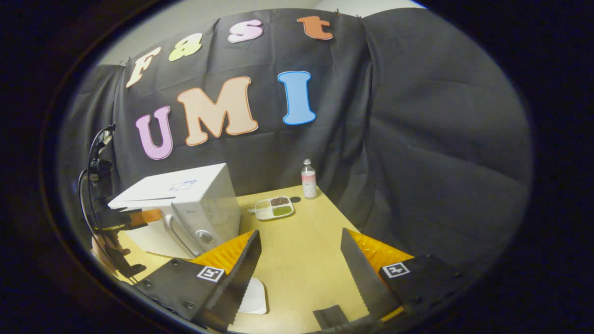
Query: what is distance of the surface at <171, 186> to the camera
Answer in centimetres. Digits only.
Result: 36.0
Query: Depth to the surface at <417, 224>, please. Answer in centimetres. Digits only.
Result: 55.0
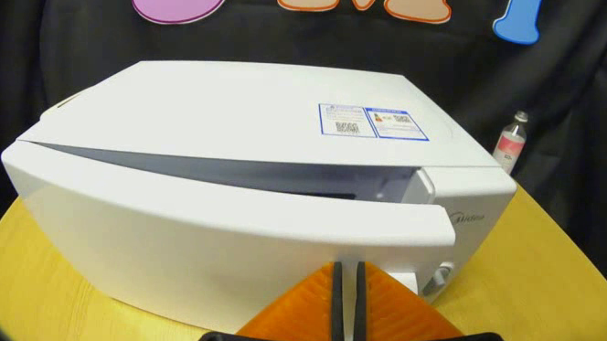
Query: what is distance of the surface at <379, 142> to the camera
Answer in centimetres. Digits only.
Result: 19.1
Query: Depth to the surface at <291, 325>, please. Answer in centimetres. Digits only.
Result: 9.3
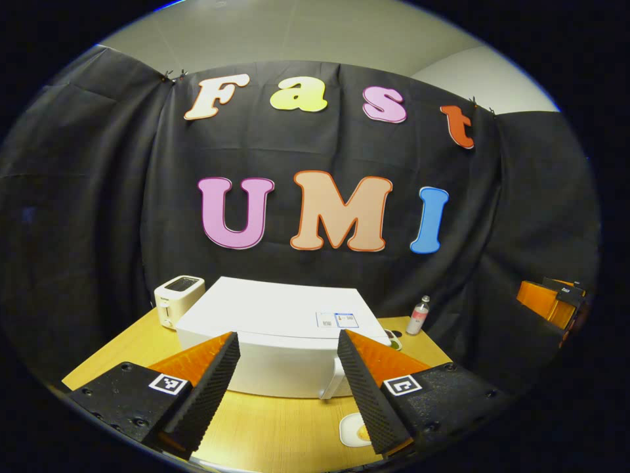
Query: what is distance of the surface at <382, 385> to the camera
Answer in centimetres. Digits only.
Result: 7.0
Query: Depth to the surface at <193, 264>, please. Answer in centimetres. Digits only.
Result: 75.5
